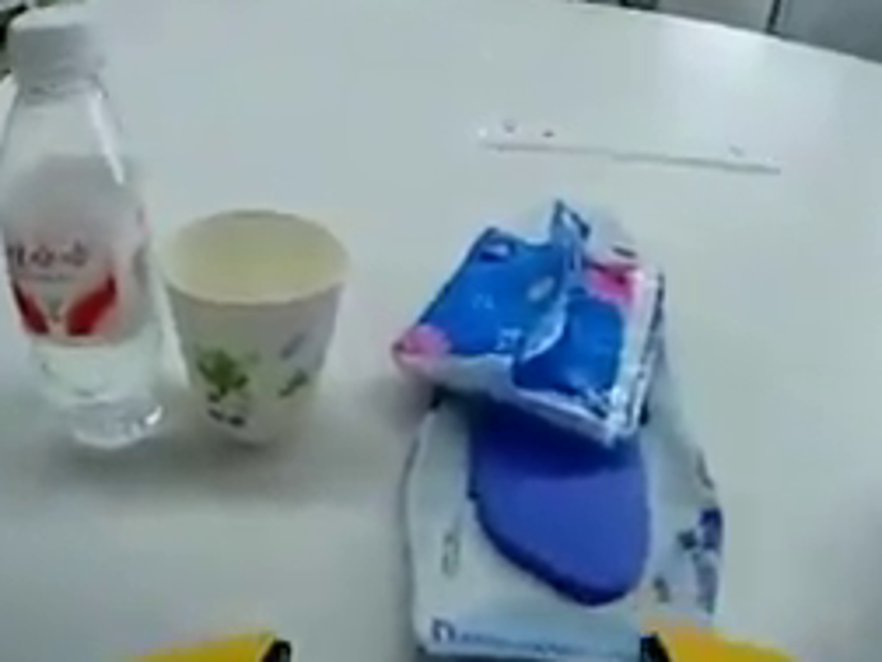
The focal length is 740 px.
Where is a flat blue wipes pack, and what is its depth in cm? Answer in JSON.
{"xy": [547, 523], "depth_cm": 27.5}
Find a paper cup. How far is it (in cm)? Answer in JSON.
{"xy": [257, 316], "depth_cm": 25.1}
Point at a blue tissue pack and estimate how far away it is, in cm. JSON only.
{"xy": [533, 316], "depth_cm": 33.9}
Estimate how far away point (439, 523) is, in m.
0.27
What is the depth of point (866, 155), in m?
0.75
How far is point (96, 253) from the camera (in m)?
0.23
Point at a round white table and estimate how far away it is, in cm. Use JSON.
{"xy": [481, 134], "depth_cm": 59.8}
